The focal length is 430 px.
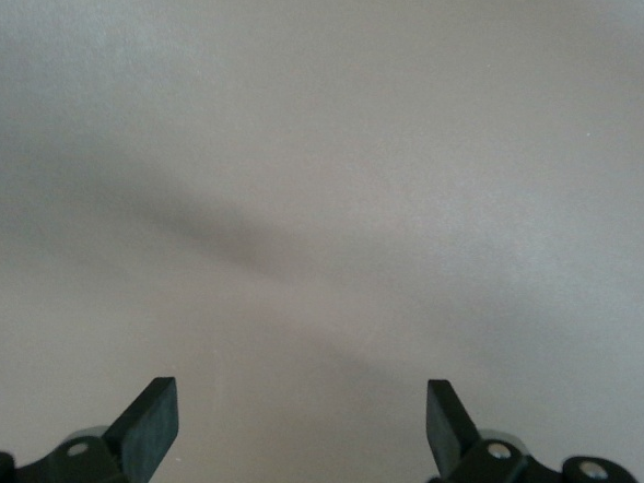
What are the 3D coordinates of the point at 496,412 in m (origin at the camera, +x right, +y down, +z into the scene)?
(0.130, 0.127, 0.310)

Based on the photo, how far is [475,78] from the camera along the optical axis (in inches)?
10.18

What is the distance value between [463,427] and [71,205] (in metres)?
0.245

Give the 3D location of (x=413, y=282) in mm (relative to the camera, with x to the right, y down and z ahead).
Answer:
(61, 27, 283)

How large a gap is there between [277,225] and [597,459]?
0.665ft

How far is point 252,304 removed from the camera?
27.6 centimetres

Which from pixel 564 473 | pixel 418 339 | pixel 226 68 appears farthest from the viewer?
pixel 418 339

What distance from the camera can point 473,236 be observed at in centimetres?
28.0

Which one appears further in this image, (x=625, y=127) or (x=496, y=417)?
(x=496, y=417)

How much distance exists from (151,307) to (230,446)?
11.4cm

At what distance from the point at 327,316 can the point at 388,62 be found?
0.164 metres

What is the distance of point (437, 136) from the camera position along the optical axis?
0.264 metres

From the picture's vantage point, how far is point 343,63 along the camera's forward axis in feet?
0.822

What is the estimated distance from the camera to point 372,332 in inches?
11.32

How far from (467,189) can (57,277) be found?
264 mm

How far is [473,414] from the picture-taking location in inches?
12.14

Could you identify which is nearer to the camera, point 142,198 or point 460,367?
point 142,198

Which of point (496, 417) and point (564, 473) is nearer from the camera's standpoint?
point (564, 473)

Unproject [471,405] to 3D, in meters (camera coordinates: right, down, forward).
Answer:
(0.110, 0.120, 0.307)

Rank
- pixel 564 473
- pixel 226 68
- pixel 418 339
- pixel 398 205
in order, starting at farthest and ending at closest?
pixel 418 339, pixel 398 205, pixel 226 68, pixel 564 473

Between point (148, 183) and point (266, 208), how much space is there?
7.2 centimetres

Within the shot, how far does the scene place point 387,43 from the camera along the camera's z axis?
250 millimetres

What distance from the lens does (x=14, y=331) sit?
0.266m
